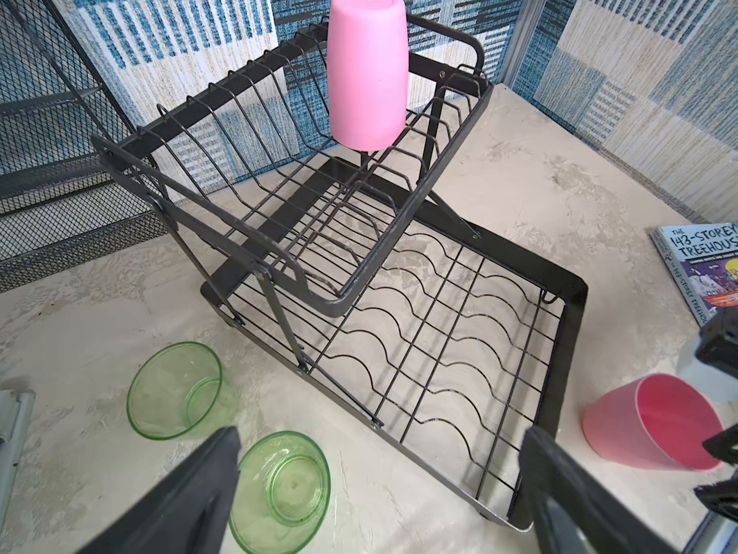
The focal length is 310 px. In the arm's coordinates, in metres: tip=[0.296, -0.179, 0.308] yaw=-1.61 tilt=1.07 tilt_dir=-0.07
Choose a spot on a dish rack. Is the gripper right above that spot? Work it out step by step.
Dish rack: pixel (571, 326)
Spot straight below the gripper: (367, 482)
Offset right in the picture: about 0.262 m
Offset up in the picture: about 0.157 m
Picture right, in the arm's axes = (cos(yaw), sin(yaw)) = (cos(-1.61), sin(-1.61)) = (-0.039, -0.999)
Picture up, in the arm's axes = (-sin(yaw), cos(yaw)) = (0.999, -0.039)
Move = offset right * picture right + offset up * picture up = 0.262 * (-0.039, -0.999) + 0.157 * (0.999, -0.039) = (0.147, -0.268) m
Goal = tip + move = (0.296, -0.179) + (0.147, -0.268) = (0.443, -0.447) m
Distance to move = sqrt(0.147^2 + (-0.268)^2) = 0.306 m
Lined up (within 0.02 m)? 0.306 >= 0.02, so no
